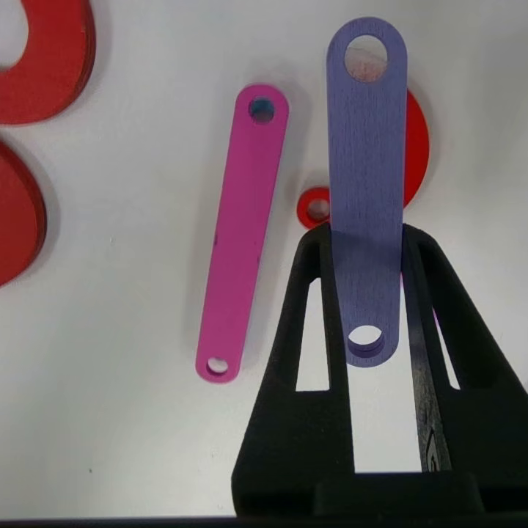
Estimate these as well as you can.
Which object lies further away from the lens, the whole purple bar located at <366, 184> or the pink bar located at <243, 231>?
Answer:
pink bar
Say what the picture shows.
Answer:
The picture shows a black gripper at a bluish-purple bar, with a pink bar and red rounded pieces on a pale surface.
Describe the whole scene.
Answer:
A black two-fingered gripper is at a flat bluish-purple bar with a hole at each end, above a pale, smooth surface. A bright pink bar of similar shape lies to its left. Several red rounded pieces are also around, including a small ring near the middle and larger ones at the left edge.
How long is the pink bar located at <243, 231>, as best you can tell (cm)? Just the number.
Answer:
13.0
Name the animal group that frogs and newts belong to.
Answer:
Amphibians
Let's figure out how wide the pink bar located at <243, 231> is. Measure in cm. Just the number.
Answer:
2.0
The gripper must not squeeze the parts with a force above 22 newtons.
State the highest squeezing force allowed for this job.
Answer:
The highest squeezing force allowed is 22 newtons.
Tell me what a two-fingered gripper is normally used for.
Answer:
It is normally used to grasp, hold and move objects.
